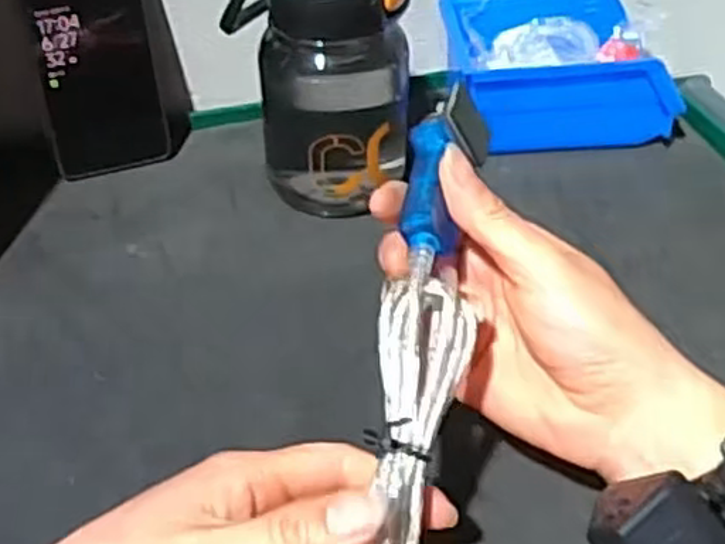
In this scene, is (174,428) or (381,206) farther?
(174,428)

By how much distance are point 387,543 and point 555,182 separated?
32.4cm

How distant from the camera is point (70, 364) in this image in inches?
17.96

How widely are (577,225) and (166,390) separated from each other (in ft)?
0.84

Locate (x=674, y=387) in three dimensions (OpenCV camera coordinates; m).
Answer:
(0.110, 0.039, 0.341)

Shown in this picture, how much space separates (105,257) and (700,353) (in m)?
0.32

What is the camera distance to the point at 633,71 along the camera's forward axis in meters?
0.56

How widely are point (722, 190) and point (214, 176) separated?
309mm

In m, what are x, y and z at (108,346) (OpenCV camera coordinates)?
(-0.135, 0.039, 0.466)

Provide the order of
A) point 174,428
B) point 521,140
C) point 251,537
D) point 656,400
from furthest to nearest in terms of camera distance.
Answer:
point 521,140 → point 174,428 → point 656,400 → point 251,537

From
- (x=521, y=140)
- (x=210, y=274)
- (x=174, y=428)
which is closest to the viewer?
(x=174, y=428)

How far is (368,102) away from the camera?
0.46 meters

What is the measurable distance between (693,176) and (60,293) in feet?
1.27

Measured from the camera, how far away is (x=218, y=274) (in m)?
0.50

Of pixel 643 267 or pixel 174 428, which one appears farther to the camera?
pixel 643 267

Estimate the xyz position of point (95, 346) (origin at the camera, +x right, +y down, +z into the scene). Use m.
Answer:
(-0.142, 0.039, 0.465)

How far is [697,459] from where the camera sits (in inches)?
13.35

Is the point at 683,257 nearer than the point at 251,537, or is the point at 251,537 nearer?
the point at 251,537

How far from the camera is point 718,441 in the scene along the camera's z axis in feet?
1.10

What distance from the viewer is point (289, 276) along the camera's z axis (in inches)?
19.68

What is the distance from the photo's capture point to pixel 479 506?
0.41m

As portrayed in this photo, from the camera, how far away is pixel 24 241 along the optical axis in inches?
20.54

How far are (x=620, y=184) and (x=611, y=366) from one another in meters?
0.25
